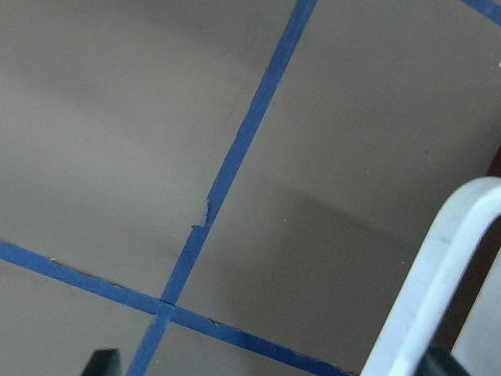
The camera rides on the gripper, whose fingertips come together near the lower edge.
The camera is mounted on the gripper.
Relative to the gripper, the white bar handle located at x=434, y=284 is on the right.
